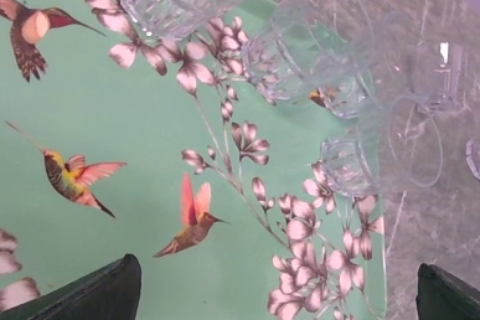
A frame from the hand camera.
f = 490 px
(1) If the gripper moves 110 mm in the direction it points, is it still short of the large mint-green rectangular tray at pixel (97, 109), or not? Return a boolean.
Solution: true
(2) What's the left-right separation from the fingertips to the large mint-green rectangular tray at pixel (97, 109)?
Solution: The lateral shift required before the jaws line up with the large mint-green rectangular tray at pixel (97, 109) is 0.132 m left.
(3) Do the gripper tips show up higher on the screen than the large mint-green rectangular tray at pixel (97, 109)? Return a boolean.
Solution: False.
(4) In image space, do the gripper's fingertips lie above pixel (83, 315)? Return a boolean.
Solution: True.
